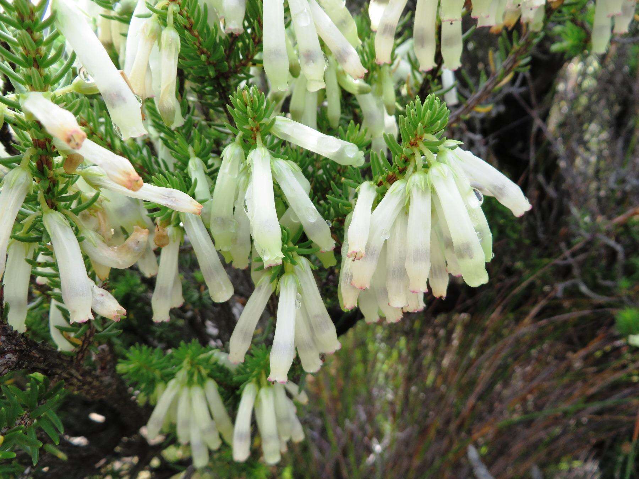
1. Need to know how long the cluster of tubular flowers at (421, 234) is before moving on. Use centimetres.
3.9 cm
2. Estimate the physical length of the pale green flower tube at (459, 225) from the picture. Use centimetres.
2.3 cm
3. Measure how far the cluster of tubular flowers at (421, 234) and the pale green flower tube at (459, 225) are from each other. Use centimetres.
0.7 cm
